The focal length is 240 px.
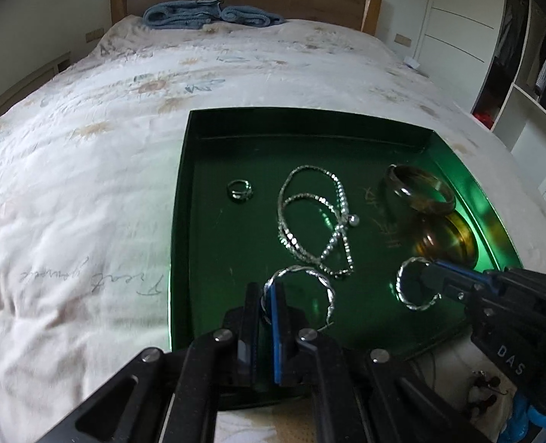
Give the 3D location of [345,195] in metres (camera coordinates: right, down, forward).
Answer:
(0.058, -0.021, 0.182)

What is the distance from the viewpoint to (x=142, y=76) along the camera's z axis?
37.2 centimetres

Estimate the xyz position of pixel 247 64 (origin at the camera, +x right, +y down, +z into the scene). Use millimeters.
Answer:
(-53, -339, 422)

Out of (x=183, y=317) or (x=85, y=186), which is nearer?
(x=183, y=317)

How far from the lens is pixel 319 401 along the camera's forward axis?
48mm

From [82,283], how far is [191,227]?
0.285ft

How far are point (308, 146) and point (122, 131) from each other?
0.693 feet

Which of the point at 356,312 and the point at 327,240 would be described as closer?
the point at 356,312

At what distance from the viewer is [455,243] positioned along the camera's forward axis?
0.166 meters

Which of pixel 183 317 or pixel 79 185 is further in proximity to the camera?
pixel 79 185

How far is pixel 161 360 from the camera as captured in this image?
0.060m

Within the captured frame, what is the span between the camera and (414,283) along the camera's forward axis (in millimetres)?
140

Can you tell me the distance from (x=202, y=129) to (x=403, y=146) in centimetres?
23.5

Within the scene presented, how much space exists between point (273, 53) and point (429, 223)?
617 millimetres

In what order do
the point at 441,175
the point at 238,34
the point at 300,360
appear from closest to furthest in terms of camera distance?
1. the point at 300,360
2. the point at 441,175
3. the point at 238,34

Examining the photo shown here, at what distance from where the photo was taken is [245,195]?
170 mm

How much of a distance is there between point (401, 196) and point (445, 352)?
13.3cm

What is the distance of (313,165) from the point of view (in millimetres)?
200

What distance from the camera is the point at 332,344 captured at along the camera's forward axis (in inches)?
2.77

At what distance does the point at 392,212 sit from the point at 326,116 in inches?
4.56

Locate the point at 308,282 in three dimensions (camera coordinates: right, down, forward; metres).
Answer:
(0.021, 0.035, 0.134)

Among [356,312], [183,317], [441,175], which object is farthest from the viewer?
[441,175]

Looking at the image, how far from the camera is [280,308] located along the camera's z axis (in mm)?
95
